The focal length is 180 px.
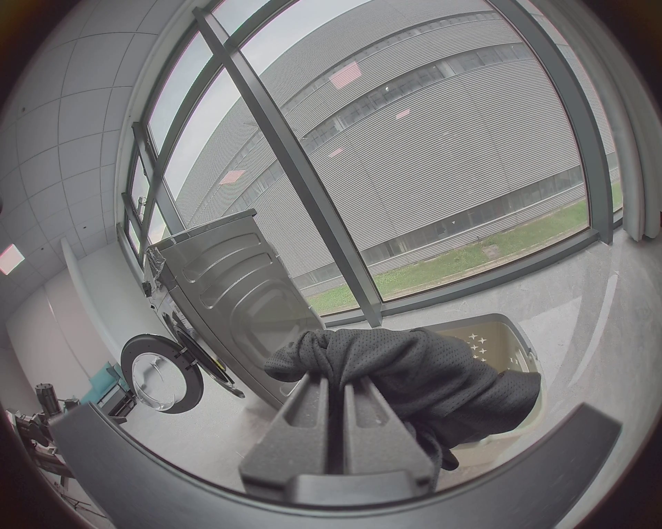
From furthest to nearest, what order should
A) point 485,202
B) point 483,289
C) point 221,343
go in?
point 483,289, point 485,202, point 221,343

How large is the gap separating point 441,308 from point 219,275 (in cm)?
98.4

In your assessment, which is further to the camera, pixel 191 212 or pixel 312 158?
pixel 191 212

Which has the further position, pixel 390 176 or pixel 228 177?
pixel 228 177

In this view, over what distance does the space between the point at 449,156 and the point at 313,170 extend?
0.658 metres

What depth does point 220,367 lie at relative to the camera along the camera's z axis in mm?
459

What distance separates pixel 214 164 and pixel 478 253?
5.948ft

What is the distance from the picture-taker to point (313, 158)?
847 mm

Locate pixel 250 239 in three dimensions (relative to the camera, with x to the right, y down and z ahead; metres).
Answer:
(-0.281, -0.087, 0.590)

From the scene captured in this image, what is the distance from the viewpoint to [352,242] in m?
0.973

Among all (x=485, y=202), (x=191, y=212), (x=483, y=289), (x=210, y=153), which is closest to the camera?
(x=485, y=202)

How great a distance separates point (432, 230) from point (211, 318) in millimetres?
965

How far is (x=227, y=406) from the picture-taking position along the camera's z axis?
86.1cm

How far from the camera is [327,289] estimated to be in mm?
1206

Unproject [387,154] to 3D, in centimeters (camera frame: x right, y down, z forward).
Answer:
(25.8, -50.9, 72.9)

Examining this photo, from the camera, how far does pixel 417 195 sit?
0.767 m

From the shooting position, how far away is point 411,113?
604 millimetres

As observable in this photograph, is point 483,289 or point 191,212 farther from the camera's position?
point 191,212

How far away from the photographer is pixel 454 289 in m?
0.828

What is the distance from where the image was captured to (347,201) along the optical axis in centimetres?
89.7

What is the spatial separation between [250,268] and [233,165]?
926 mm

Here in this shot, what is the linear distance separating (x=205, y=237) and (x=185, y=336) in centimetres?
49.2

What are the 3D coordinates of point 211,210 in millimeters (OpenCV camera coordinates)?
(-997, -450, 1293)
